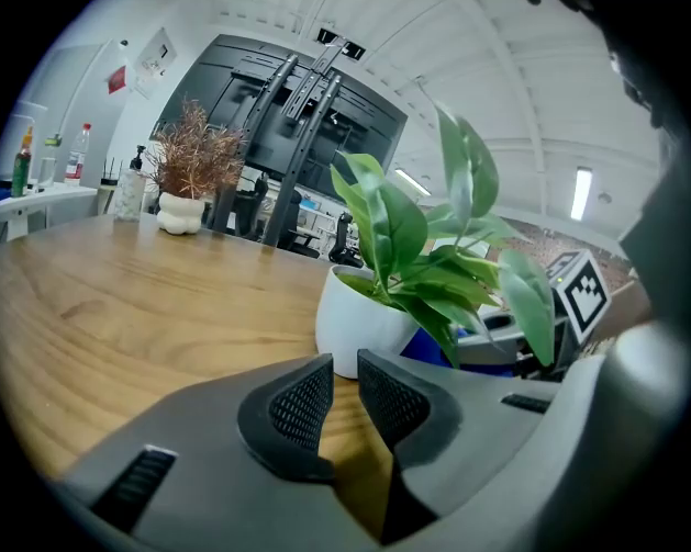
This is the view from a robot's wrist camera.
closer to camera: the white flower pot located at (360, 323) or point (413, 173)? The white flower pot located at (360, 323)
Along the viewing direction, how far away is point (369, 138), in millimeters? 682 mm
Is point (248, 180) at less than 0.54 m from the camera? Nope
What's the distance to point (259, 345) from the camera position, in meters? 0.131 m
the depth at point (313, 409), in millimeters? 79 mm
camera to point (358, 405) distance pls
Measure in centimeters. 11.1 cm
